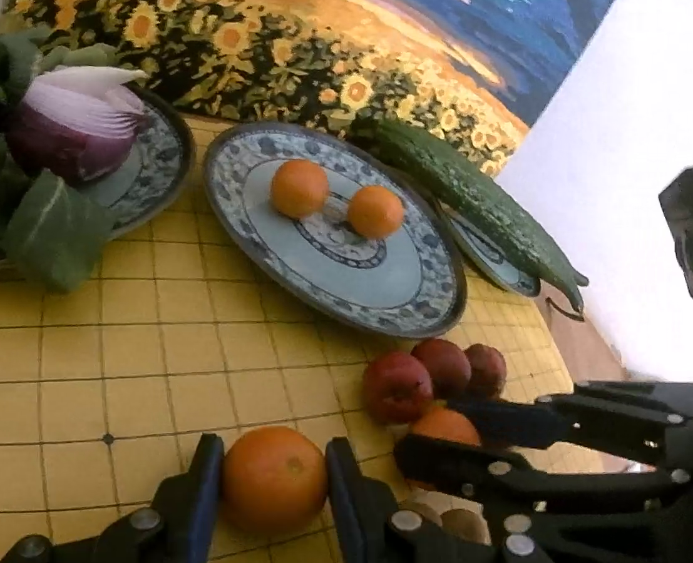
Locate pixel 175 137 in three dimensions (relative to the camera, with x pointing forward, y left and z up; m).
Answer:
(0.192, 0.091, 0.086)

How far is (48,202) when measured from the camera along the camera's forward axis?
94mm

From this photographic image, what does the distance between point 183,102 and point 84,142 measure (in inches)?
6.33

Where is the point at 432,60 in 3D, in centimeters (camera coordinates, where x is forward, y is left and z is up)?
(29.3, -8.3, 19.5)

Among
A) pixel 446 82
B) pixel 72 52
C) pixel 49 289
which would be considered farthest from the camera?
pixel 446 82

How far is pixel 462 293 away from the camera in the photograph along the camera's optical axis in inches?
9.35

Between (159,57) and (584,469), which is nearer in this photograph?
(159,57)

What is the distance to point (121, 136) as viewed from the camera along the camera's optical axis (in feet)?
0.413

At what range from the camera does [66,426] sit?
0.092 meters

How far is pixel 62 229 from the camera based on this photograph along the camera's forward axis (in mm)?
99

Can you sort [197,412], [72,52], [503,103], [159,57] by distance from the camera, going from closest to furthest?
[197,412]
[72,52]
[159,57]
[503,103]

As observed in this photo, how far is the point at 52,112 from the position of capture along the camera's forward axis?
99mm

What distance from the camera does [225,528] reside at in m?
0.101

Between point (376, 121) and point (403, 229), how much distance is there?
0.119m

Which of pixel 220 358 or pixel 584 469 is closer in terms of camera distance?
pixel 220 358

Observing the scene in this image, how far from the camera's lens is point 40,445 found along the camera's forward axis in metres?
0.083

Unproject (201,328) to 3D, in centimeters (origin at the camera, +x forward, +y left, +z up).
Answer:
(14.4, 5.8, -1.8)

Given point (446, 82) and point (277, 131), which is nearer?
point (277, 131)

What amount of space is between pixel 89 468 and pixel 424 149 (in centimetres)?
29.3

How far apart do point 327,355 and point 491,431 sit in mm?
82

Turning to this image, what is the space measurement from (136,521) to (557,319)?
44.6cm

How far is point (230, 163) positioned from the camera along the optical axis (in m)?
0.207

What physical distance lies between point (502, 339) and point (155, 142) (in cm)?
26.8
